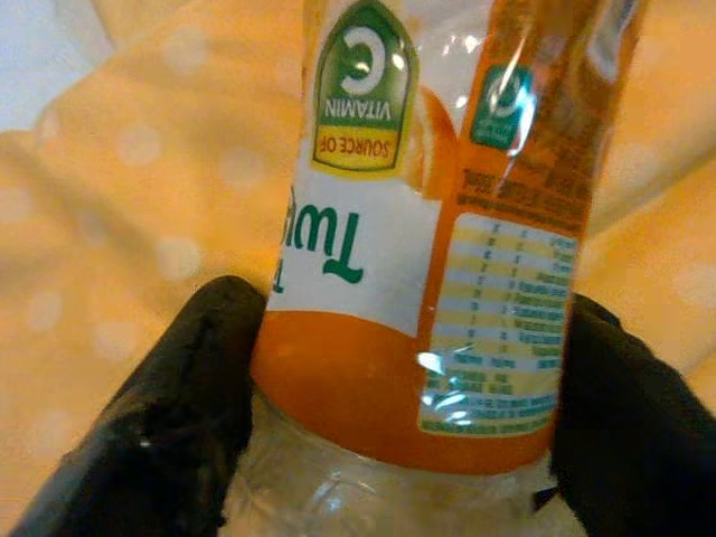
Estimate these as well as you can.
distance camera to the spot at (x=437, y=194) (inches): 2.4
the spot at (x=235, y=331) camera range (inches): 3.0
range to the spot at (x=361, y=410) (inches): 2.5
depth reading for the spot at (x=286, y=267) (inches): 2.7
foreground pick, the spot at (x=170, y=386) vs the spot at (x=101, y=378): spot at (x=170, y=386)
